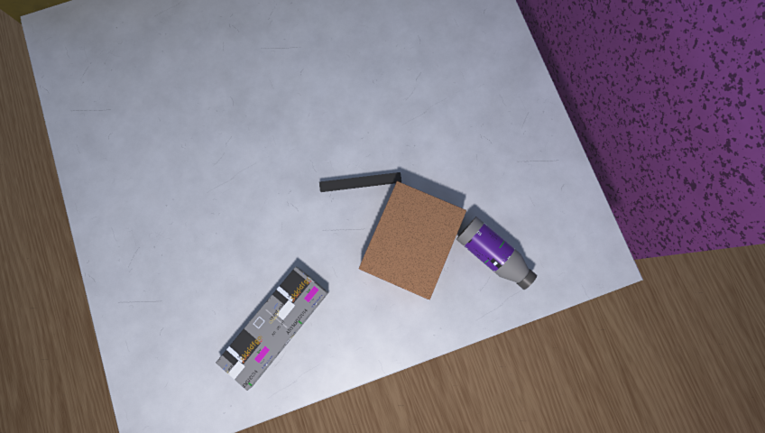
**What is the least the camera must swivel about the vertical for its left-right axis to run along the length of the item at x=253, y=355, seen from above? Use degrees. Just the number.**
51

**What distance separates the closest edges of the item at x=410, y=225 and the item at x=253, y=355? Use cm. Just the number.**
5.9

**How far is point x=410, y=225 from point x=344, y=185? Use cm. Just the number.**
12.8

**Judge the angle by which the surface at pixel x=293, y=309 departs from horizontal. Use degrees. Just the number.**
0

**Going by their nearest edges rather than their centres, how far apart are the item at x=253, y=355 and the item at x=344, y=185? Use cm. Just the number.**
12.4

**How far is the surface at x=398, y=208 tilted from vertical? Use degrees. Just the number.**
90

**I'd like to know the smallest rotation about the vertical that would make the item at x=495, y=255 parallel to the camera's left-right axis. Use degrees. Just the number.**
42

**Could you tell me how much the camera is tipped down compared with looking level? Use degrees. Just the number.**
80

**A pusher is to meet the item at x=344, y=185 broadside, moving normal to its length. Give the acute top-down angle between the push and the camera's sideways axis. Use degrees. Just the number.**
85

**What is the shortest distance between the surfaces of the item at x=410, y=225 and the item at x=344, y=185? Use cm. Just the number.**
0.7

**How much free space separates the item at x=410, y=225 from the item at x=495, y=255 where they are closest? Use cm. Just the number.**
0.4

